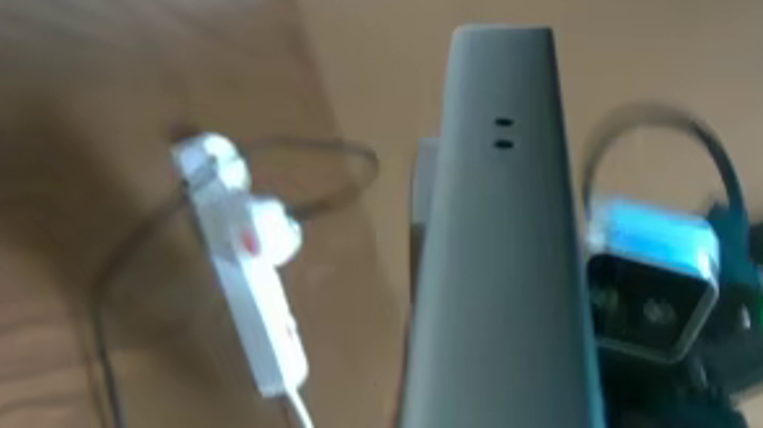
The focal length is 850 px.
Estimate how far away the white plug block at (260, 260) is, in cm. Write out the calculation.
True span ≈ 20.5 cm
Opposite edges: (215, 135), (303, 376)
Span in the image = √((303 − 215)² + (376 − 135)²) = 257 px
Depth = focal length × true span / span in the image = 850 × 20.5 / 257 = 67.8 cm
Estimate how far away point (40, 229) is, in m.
0.466
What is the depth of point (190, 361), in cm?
58.2
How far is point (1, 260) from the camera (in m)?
0.430
